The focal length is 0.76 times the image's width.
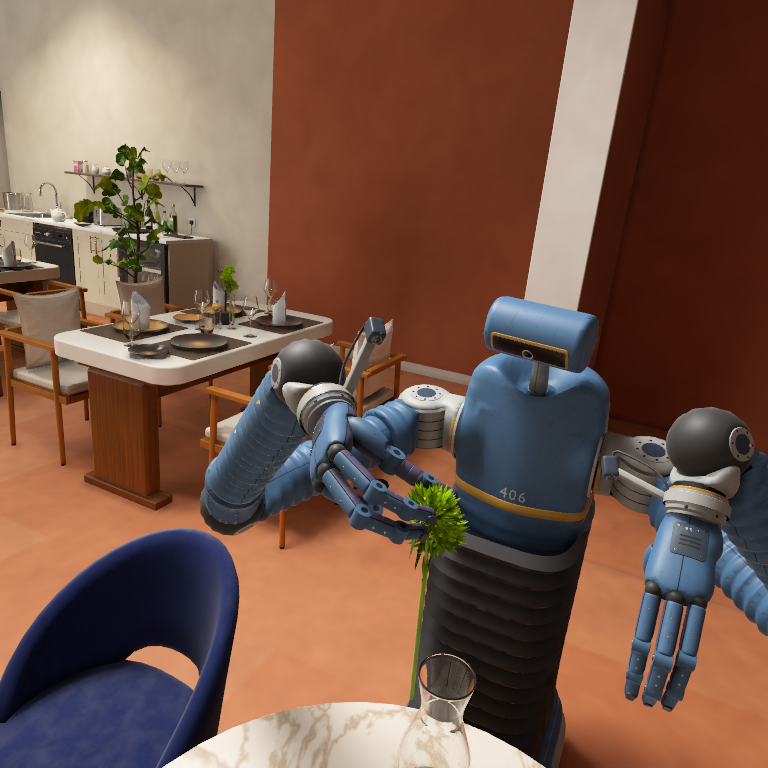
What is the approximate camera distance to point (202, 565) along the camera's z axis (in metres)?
1.373

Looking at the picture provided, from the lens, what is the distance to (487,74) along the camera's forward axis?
4447 mm

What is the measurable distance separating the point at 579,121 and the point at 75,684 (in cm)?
287.9

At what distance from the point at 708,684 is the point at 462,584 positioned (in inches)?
55.79

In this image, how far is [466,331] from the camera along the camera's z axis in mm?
5020

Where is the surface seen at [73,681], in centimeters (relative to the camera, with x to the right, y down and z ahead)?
(-71.0, 68.0, 135.4)

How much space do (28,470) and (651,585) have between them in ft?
10.731

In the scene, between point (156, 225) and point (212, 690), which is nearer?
point (212, 690)

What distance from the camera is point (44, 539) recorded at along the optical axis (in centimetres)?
253.8

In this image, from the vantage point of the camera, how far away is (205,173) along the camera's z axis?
19.128 ft

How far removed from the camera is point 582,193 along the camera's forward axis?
2840 millimetres

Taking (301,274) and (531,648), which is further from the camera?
(301,274)

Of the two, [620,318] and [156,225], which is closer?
[620,318]

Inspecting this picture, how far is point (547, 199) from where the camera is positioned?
9.570 ft

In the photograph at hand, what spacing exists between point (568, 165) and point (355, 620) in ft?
7.417

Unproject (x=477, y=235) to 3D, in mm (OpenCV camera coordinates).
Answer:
(755, -1198, 4778)

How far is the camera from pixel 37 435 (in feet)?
11.379

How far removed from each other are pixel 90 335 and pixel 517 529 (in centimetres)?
239.2

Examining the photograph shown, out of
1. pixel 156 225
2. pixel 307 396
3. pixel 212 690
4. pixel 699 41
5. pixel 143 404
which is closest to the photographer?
pixel 307 396

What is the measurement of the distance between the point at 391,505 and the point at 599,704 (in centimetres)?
188.5

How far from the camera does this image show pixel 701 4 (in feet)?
12.387

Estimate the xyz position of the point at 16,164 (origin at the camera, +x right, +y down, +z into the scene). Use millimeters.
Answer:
(-4361, -2605, 7026)

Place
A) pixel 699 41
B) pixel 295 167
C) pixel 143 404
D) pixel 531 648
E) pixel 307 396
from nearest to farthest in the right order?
pixel 307 396, pixel 531 648, pixel 143 404, pixel 699 41, pixel 295 167
